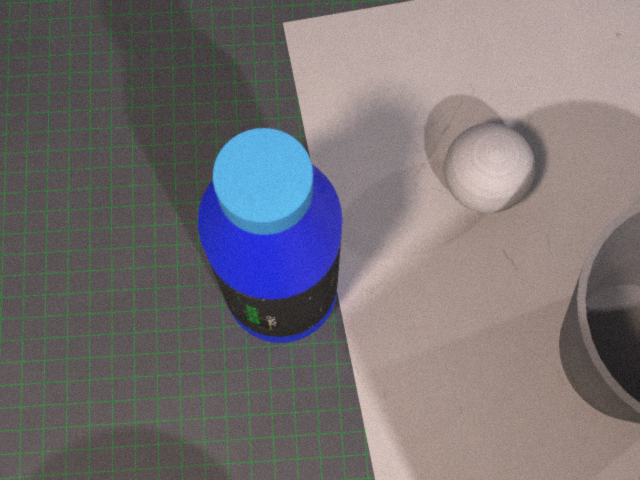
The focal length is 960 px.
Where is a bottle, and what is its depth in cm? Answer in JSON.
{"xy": [272, 235], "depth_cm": 30.3}
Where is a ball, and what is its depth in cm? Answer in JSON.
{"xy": [489, 168], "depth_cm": 40.6}
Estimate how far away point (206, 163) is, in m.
0.448
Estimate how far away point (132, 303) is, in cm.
42.9
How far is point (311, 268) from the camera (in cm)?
32.4
